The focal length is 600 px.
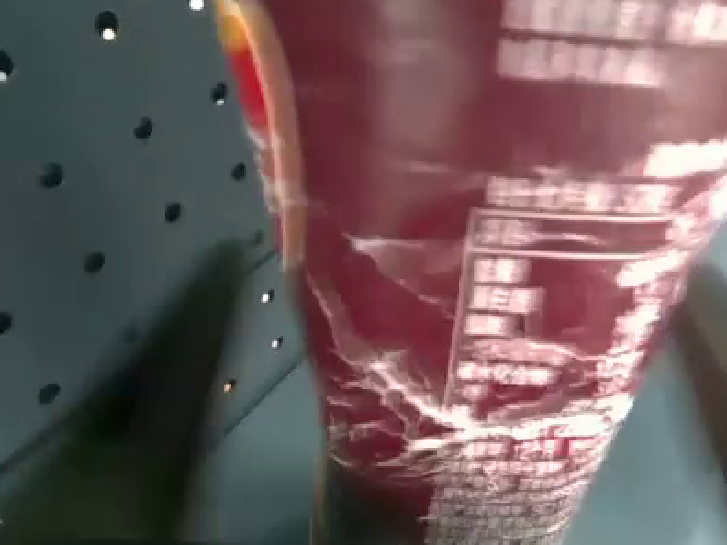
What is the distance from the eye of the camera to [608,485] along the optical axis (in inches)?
8.05

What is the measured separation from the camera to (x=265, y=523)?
0.618 feet

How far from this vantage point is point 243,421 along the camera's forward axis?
214 mm

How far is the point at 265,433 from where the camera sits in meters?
0.21

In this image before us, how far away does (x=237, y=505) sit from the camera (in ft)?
0.63

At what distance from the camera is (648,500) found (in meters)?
0.20
